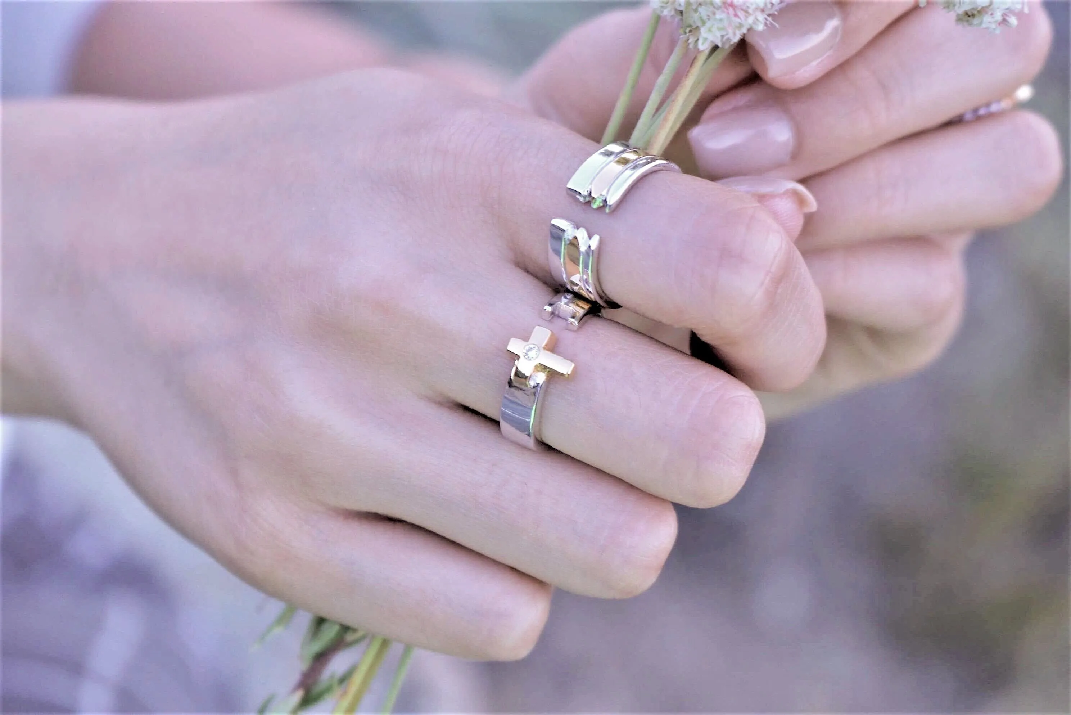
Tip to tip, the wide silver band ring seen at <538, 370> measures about two centimetres.
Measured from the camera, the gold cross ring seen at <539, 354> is twelve centimetres away.
